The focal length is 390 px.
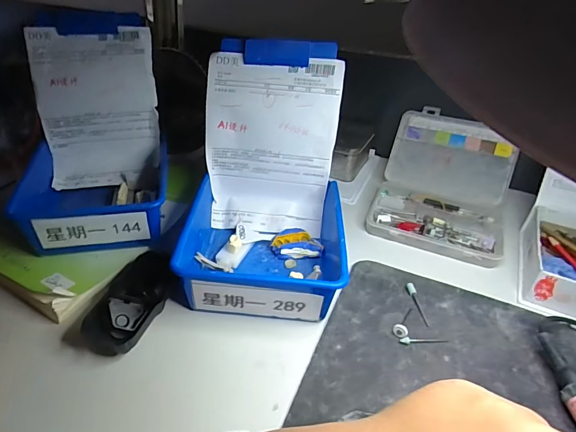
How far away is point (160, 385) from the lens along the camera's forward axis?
31.5 centimetres

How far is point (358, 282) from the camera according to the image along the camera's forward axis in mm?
421

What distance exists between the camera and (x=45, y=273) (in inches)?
14.74

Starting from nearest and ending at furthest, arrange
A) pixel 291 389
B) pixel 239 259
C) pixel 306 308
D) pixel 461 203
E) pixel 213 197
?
pixel 291 389 < pixel 306 308 < pixel 239 259 < pixel 213 197 < pixel 461 203

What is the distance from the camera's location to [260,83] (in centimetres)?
42.4

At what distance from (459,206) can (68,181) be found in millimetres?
514

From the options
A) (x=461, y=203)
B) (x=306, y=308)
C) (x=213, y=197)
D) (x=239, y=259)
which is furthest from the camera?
(x=461, y=203)

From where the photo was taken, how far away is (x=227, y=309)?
1.188 feet

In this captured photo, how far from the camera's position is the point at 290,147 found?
1.474 feet

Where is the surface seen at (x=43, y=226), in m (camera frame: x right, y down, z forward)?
(-0.246, 0.010, 0.368)

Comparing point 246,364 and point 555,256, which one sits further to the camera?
point 555,256

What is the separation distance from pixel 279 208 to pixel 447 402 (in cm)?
31.7

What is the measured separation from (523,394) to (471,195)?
0.277 m

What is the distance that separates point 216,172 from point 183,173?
13.8 centimetres

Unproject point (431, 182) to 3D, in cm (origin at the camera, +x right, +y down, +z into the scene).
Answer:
(19.7, -4.6, 56.3)

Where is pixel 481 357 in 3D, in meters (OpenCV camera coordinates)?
(0.169, 0.125, 0.362)

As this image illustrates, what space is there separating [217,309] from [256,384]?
0.251 feet

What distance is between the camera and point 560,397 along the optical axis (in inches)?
13.10

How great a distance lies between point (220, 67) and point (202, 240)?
7.49 inches

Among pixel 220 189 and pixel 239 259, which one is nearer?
pixel 239 259

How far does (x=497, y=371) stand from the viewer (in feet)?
1.165

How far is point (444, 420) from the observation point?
0.185 meters

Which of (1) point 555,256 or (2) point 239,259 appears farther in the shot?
(1) point 555,256
